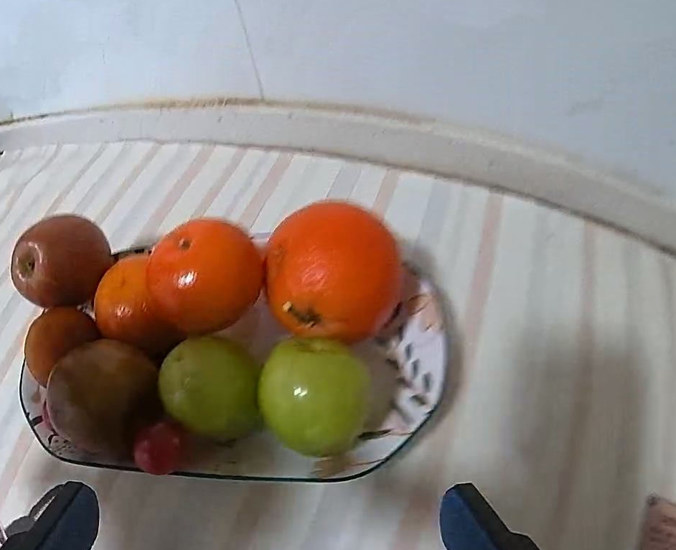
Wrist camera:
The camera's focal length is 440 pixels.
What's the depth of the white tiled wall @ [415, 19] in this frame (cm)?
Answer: 27 cm.
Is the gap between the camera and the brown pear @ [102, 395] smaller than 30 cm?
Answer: Yes.
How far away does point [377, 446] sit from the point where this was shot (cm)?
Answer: 21 cm.
